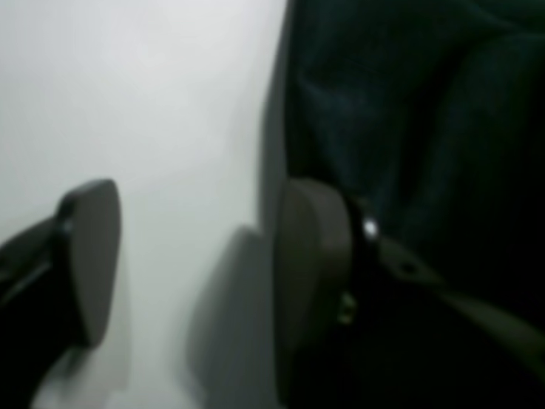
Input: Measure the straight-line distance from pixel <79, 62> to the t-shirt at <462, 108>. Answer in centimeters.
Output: 12.9 centimetres.
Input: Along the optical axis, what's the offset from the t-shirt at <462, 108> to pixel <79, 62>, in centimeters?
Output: -4.5 centimetres.
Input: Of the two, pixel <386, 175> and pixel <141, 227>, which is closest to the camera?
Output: Pixel <141, 227>.
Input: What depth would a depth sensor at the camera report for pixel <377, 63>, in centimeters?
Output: 14.8 centimetres.
